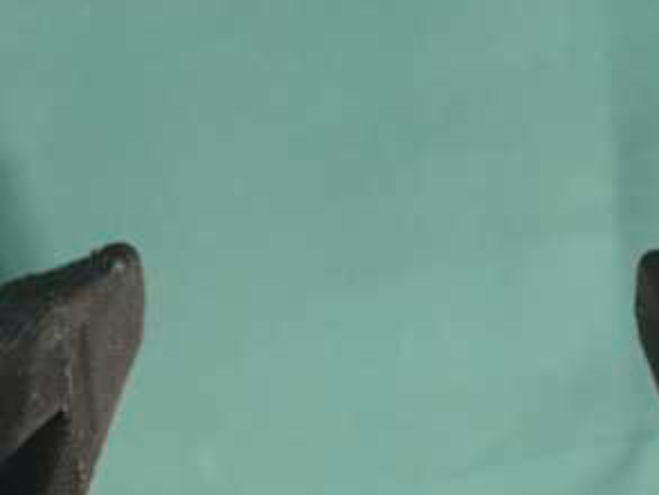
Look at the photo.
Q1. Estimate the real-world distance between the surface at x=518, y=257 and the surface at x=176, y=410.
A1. Straight line: 4.5 inches.

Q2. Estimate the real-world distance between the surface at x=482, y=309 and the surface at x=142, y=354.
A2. Straight line: 4.1 inches.

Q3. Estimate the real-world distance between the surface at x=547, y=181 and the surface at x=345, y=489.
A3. Straight line: 4.7 inches.

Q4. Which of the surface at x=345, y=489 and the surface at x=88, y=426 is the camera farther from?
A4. The surface at x=345, y=489.

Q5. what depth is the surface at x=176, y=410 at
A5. It's about 17.3 inches away.

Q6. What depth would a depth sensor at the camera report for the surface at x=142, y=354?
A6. 17.0 inches or so.

